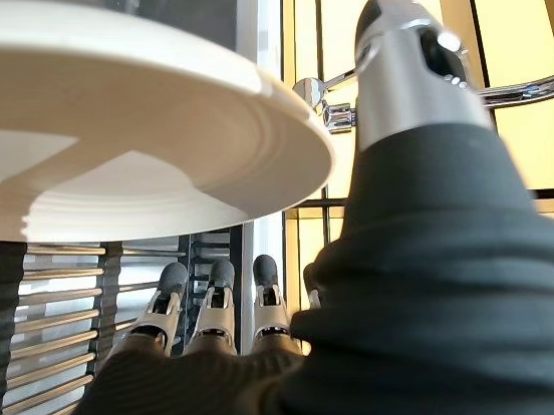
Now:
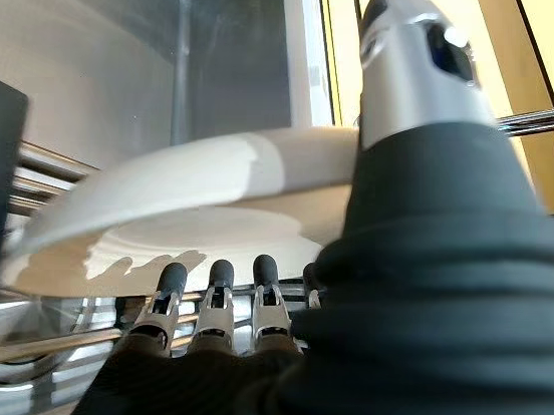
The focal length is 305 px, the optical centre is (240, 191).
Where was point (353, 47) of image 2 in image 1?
[313, 19]
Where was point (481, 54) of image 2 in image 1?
hidden
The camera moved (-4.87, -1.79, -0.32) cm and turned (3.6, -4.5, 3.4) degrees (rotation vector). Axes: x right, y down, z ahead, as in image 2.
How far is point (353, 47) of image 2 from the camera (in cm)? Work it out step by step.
Same point in image 1: (313, 19)
Lens distortion: small
Corrected for the turn = (313, 19) rotated by (-3.6, 4.5, -3.4) degrees = (326, 36)
Parallax in x = 326 - 353 = -27 px
Pixels from centre = 326 - 240 = 86 px
Depth = (focal length * move right - pixels from centre * move ahead) / parallax = (305 * (-4.87) - 86 * (-0.32)) / (-27) = (-1485.35 - (-27.52)) / (-27) = -1457.83 / (-27) = 54.0 cm
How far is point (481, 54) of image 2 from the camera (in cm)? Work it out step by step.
Same point in image 1: hidden, so can't triangulate
Depth by eye ~ 45.5 cm
